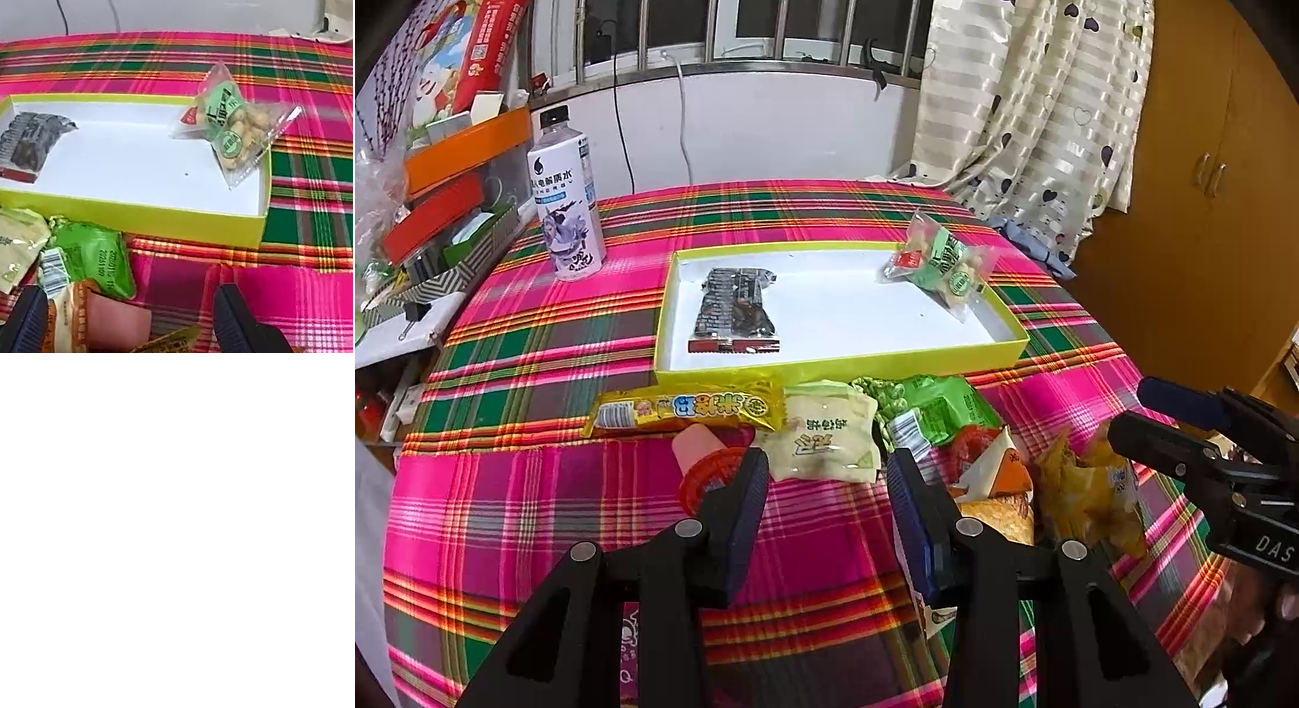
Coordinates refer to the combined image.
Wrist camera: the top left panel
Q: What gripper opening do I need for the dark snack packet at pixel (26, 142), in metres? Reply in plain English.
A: To fit around the dark snack packet at pixel (26, 142), the fingers should spread 0.079 m.
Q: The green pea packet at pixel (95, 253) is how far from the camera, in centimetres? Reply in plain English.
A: The range from the camera to the green pea packet at pixel (95, 253) is 22.2 cm.
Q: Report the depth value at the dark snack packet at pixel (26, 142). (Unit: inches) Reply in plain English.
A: The dark snack packet at pixel (26, 142) lies at roughly 13.5 in from the camera.
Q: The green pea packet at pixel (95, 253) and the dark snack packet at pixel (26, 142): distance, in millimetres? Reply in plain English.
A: A straight line from the green pea packet at pixel (95, 253) to the dark snack packet at pixel (26, 142) would be 168 mm long.
